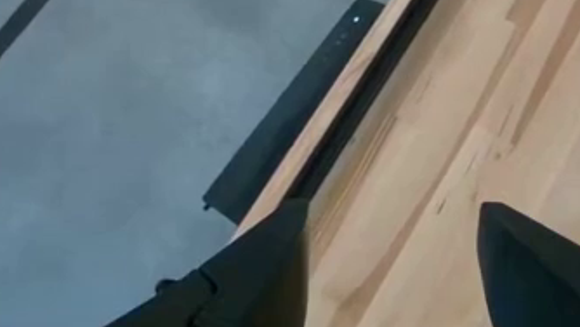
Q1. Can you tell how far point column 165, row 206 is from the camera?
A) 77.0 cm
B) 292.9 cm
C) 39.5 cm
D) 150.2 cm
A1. D) 150.2 cm

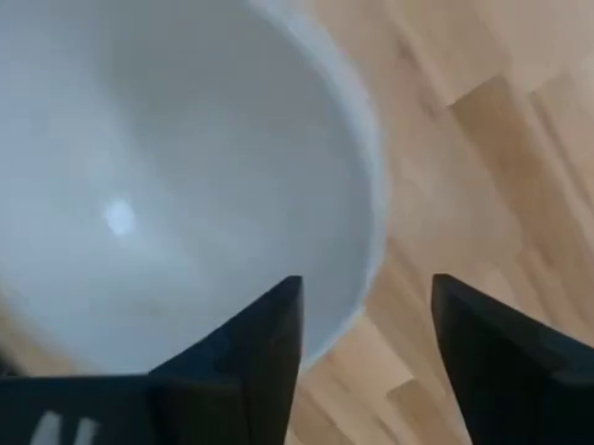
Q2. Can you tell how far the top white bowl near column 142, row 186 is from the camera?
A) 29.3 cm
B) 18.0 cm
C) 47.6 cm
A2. B) 18.0 cm

